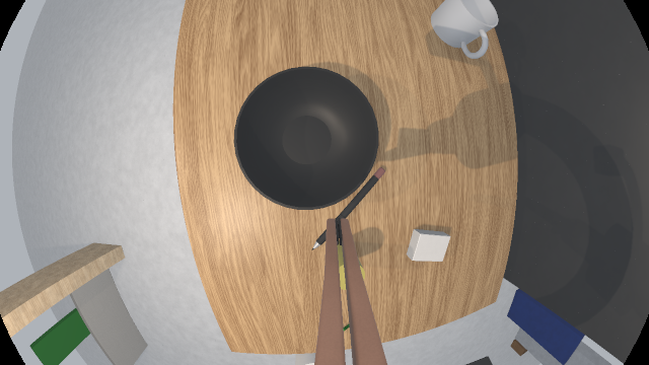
side offset from the jaws to the mug seen at (463, 24) (inches; count right as positive):
7
side offset from the jaws to the surface at (279, 346) (inches; use signs: + is right):
-4
side offset from the jaws to the block seen at (428, 245) (inches; count right as positive):
6
side offset from the jaws to the pen seen at (353, 203) (inches; use signs: + is right):
1
side offset from the jaws to the surface at (395, 332) (inches; positive means right):
5
side offset from the jaws to the surface at (280, 221) (inches; use signs: + is right):
-3
Cam-frame TCP up/down to face the mug seen at (463, 24):
up
the surface at (395, 332) forward separation from the gripper tips along the gripper's pointing direction (inches):
3
